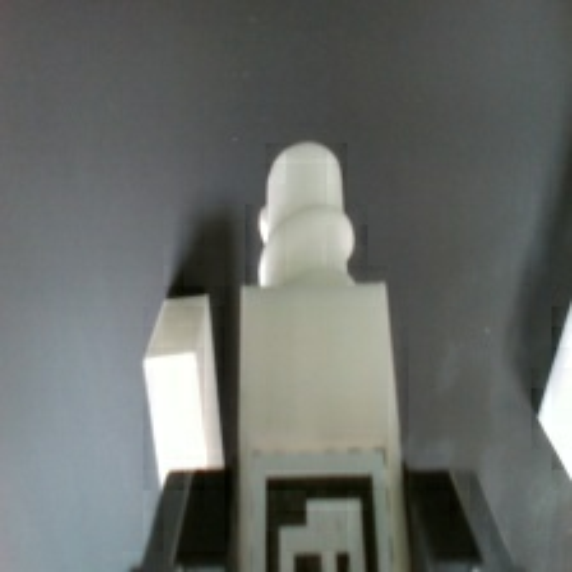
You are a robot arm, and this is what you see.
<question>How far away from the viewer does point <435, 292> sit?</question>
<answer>18.8 cm</answer>
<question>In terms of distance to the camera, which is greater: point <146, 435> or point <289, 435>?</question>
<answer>Point <146, 435></answer>
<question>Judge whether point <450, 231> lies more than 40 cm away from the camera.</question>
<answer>No</answer>
